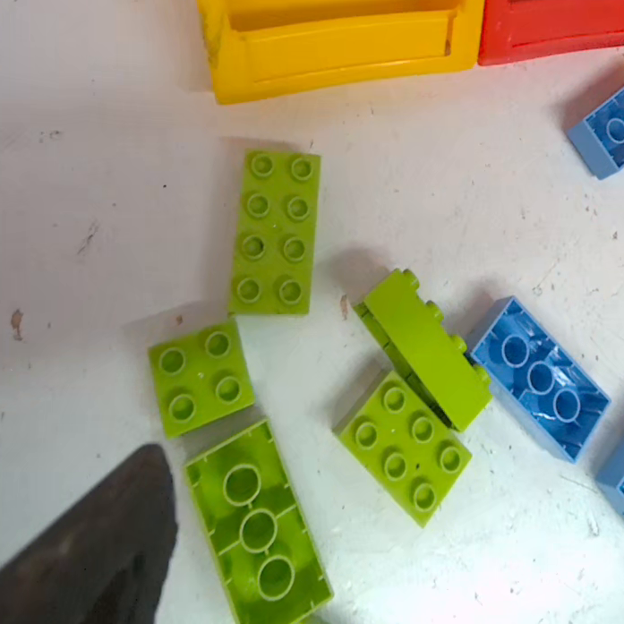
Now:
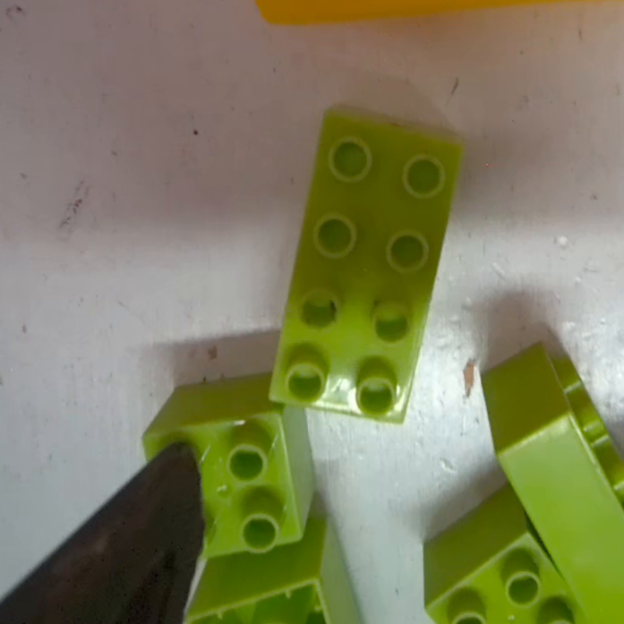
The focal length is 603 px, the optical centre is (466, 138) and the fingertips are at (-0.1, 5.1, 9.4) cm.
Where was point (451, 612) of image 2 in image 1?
[354, 430]
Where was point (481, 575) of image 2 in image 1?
[369, 404]
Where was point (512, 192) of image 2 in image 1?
[351, 192]
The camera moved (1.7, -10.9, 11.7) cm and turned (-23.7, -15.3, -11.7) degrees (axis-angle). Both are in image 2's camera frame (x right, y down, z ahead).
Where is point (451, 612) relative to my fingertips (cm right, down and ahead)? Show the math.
Same point in image 1: (354, 430)
Lens distortion: small
Without the rotation = (354, 430) rotated by (23.7, 15.3, 11.7) degrees = (494, 149)
Shift in y = 149 - 612 = -463 px
Pixels from centre = 149 - 138 = 11 px
Depth = (focal length * move down - pixels from centre * move ahead) / shift = (603 * (-10.9) - 11 * 11.7) / (-463) = (-6572.7 - 128.7) / (-463) = -6701.4 / (-463) = 14.5 cm
Right of the camera: about -0.4 cm
Down from the camera: about 10.7 cm
From the fingertips = (right, down, depth) - fingertips = (-0.4, 10.7, 14.5) - (-0.1, 5.1, 9.4) = (-0.3, 5.6, 5.1) cm
Is that point where the fingertips would close? no
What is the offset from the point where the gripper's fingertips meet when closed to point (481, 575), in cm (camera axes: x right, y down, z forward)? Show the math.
Same point in image 1: (369, 404)
Lens distortion: small
Without the rotation = (369, 404) rotated by (23.7, 15.3, 11.7) degrees = (511, 131)
Shift in y = 131 - 575 = -444 px
Pixels from centre = 131 - 138 = -7 px
Depth = (focal length * move down - pixels from centre * move ahead) / shift = (603 * (-10.9) - (-7) * 11.7) / (-444) = (-6572.7 - (-81.9)) / (-444) = -6490.8 / (-444) = 14.6 cm
Right of the camera: about 0.4 cm
Down from the camera: about 9.9 cm
From the fingertips = (right, down, depth) - fingertips = (0.4, 9.9, 14.6) - (-0.1, 5.1, 9.4) = (0.5, 4.8, 5.2) cm
Is that point where the fingertips would close? no
